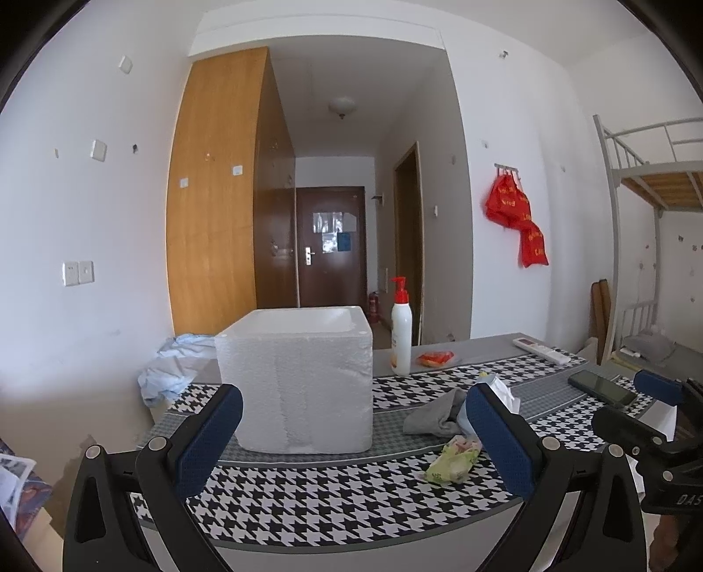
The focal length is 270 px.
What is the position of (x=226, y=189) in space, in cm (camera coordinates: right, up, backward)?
(-73.5, 67.0, -133.1)

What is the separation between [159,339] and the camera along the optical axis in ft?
4.090

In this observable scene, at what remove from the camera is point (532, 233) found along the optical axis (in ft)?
4.576

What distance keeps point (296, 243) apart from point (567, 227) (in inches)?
134.18

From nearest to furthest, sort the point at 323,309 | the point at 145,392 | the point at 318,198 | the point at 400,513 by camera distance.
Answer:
the point at 400,513 → the point at 323,309 → the point at 145,392 → the point at 318,198

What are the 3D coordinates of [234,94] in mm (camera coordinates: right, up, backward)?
(-755, 1342, -1201)

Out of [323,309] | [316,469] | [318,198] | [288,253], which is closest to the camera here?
[316,469]

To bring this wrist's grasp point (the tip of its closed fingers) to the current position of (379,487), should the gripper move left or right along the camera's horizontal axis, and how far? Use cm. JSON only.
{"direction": "right", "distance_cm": 2.9}

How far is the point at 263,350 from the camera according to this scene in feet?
0.903

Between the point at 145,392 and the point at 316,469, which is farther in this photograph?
the point at 145,392

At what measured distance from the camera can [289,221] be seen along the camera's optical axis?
314.4 cm

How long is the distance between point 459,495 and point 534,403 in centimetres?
25.1

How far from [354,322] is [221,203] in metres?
1.404

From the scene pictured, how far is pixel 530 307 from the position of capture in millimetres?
1577

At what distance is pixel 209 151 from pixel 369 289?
3.120 meters

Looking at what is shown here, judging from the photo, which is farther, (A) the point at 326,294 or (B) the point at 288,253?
(A) the point at 326,294

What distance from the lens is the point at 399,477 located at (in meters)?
0.264

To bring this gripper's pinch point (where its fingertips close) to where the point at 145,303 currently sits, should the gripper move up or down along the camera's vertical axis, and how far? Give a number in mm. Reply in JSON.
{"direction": "up", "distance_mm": 48}

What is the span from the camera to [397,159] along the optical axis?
8.845ft

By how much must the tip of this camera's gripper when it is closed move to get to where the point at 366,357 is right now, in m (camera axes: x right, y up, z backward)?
(0.014, -0.019, -0.156)

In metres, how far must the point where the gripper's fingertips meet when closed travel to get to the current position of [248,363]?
0.188

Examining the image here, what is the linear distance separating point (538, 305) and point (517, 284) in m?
0.273

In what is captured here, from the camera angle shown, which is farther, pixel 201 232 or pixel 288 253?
pixel 288 253

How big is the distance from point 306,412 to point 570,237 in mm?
2228

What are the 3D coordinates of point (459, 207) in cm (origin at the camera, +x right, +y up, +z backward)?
(67.9, 63.5, -155.7)

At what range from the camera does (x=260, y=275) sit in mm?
1605

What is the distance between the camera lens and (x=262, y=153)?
1.509 metres
